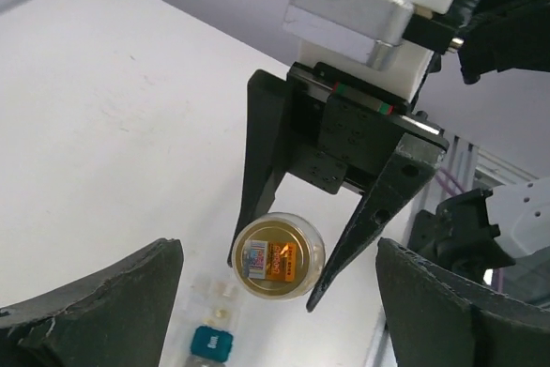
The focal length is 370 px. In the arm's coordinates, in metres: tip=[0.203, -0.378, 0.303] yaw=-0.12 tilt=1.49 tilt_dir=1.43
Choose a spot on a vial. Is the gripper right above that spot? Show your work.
Vial: at (279, 253)
Spot straight below the gripper: (260, 277)
Offset right in the picture ≈ 0.007 m
Offset up in the picture ≈ 0.009 m
Picture right, in the arm's axes = (cos(yaw), sin(yaw)) = (cos(-0.12), sin(-0.12)) = (0.993, -0.120)
Picture up, in the arm's axes = (-sin(yaw), cos(yaw)) = (0.120, 0.993)
Move = offset right * picture right + offset up * picture up = 0.007 * (0.993, -0.120) + 0.009 * (0.120, 0.993) = (0.008, 0.008) m
Target = tip + move = (0.203, -0.378) + (0.008, 0.008) = (0.211, -0.370) m
Length of the move = sqrt(0.008^2 + 0.008^2) = 0.011 m
Lined up (within 0.02 m)? 0.011 < 0.02, so yes
